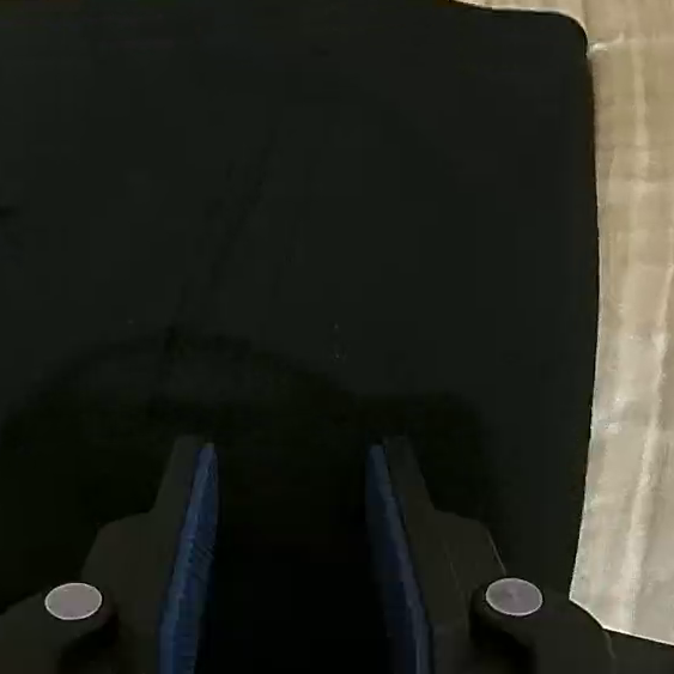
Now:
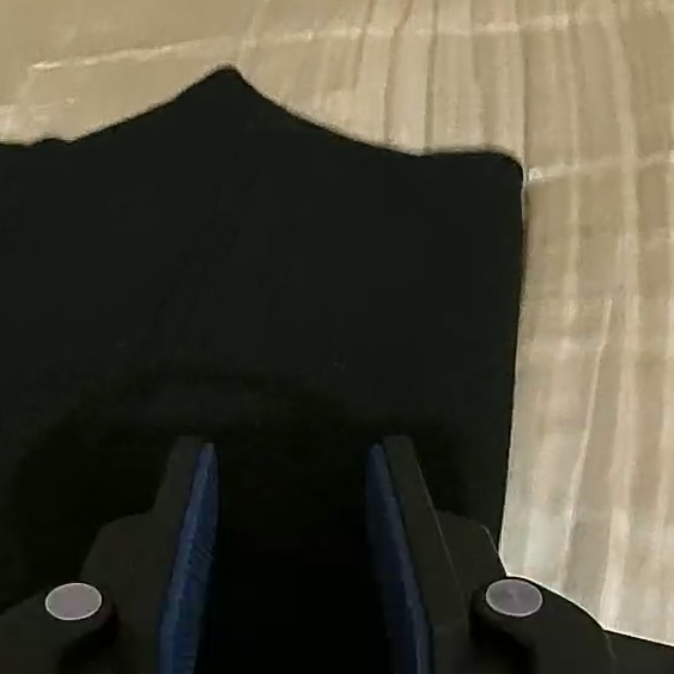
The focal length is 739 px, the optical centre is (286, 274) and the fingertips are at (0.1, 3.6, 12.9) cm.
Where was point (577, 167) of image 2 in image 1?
[638, 41]
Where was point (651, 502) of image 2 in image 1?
out of view
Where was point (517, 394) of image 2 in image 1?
[600, 232]
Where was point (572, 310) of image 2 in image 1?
[645, 159]
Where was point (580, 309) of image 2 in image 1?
[652, 158]
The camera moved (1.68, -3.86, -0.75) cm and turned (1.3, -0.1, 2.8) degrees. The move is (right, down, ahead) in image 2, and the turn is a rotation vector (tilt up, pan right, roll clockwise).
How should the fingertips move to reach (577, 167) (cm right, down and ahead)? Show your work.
Same point in image 1: (638, 41)
Lens distortion: too large to triangulate
Estimated depth: about 20.5 cm
Right of the camera: about 8.6 cm
Down from the camera: about -3.2 cm
Offset = (right, down, depth) - fingertips = (8.6, -3.2, 20.5) - (0.1, 3.6, 12.9) = (8.5, -6.8, 7.6) cm
If I closed now, would that point be between the fingertips? no
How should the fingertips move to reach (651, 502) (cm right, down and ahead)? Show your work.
Same point in image 1: out of view, so can't triangulate
Estimated depth: about 13.7 cm
Right of the camera: about 7.7 cm
Down from the camera: about 4.8 cm
Offset = (right, down, depth) - fingertips = (7.7, 4.8, 13.7) - (0.1, 3.6, 12.9) = (7.6, 1.2, 0.8) cm
If I closed now, would that point be between the fingertips? no
